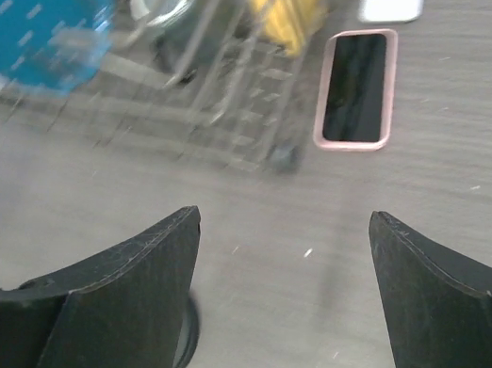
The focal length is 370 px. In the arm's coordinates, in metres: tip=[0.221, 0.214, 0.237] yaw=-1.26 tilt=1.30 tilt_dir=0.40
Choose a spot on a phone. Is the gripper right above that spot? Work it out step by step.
Phone: pixel (360, 57)
Where the gripper would land: (357, 287)
Offset right in the picture ≈ 0.023 m
Offset up in the picture ≈ 0.253 m
Picture right, in the arm's axes = (cos(yaw), sin(yaw)) = (cos(-1.26), sin(-1.26)) = (0.306, -0.952)
Picture up, in the arm's axes = (-sin(yaw), cos(yaw)) = (0.952, 0.306)
Move = offset right * picture right + offset up * picture up = 0.023 * (0.306, -0.952) + 0.253 * (0.952, 0.306) = (0.248, 0.056) m
Goal = tip + move = (0.221, 0.214) + (0.248, 0.056) = (0.469, 0.270) m
Distance to move = sqrt(0.248^2 + 0.056^2) = 0.254 m
Lined up (within 0.02 m)? 0.254 >= 0.02, so no
